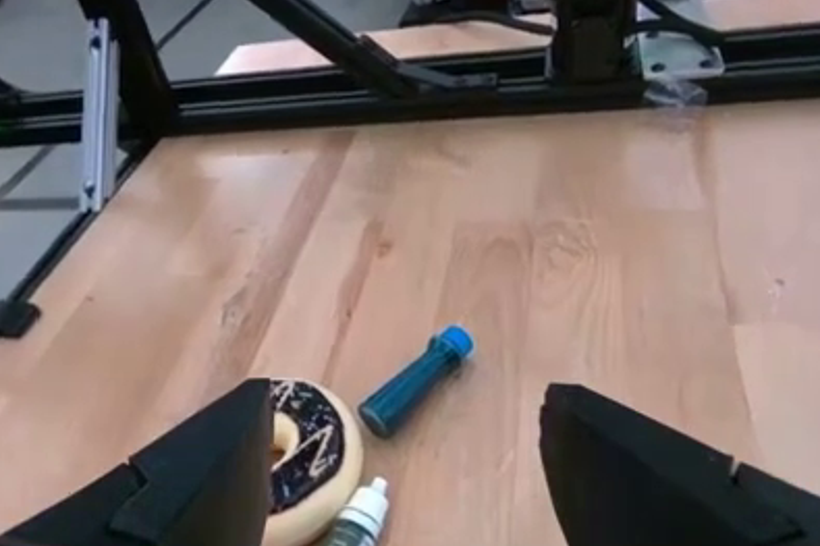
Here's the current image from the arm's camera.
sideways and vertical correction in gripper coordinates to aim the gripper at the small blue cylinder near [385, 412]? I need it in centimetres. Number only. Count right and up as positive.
0.9, -10.0
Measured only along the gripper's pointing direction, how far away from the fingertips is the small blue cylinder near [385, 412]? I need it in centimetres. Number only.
16.4
